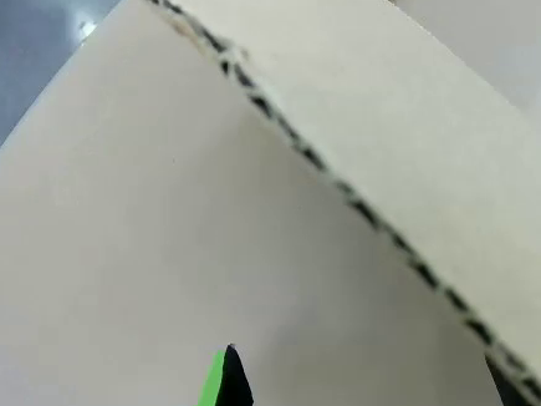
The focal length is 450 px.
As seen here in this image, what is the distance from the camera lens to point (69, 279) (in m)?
0.31

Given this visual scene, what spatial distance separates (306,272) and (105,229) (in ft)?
0.48

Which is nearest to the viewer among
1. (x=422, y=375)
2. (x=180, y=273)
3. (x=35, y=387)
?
(x=422, y=375)

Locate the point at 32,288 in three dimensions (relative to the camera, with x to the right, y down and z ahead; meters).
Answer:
(-0.192, 0.069, 0.325)

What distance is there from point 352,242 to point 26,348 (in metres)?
0.28

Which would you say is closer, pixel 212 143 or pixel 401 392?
pixel 401 392

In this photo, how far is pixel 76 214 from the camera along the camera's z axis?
31.5 centimetres

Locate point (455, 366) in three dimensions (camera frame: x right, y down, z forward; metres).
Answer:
(0.100, 0.091, 0.221)

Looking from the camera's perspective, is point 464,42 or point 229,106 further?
point 229,106

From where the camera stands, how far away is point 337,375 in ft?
0.79

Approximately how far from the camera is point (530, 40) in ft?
0.73

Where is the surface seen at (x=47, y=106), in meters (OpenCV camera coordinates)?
(-0.187, -0.078, 0.340)

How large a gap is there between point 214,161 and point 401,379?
17.1 cm

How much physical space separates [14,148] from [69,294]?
141 mm

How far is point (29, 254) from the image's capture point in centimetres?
32.9

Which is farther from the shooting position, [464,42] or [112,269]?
[112,269]

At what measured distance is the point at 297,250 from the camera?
0.26 meters

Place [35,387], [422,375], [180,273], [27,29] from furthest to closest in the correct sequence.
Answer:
[27,29] → [35,387] → [180,273] → [422,375]

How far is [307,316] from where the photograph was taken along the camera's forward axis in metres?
0.25

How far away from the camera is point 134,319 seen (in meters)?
0.29

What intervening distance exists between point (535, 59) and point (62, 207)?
33.9 cm

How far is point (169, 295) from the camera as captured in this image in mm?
282
